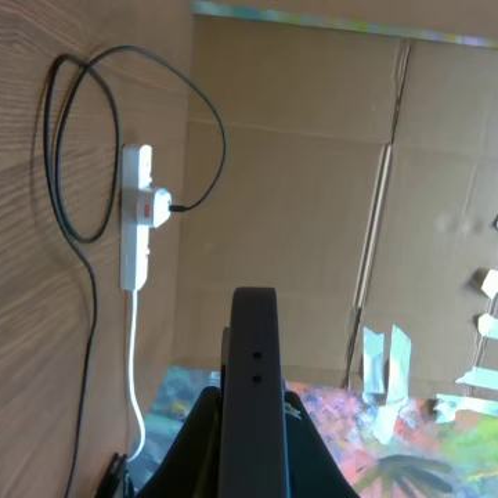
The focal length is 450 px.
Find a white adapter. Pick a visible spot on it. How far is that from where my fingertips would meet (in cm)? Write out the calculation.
Where the fingertips would meet: pixel (252, 409), depth ≈ 9.5 cm
White adapter: pixel (147, 201), depth ≈ 59.3 cm
Ahead = object depth − fingertip depth = 59.3 − 9.5 = 49.8 cm
Right of the fingertips ≈ -14.4 cm
Down from the fingertips ≈ -9.8 cm
Total distance = √(ahead² + right² + down²) = √(49.8² + (-14.4)² + (-9.8)²) = 52.8 cm
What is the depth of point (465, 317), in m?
1.045
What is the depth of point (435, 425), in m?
1.131
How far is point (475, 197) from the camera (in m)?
0.967
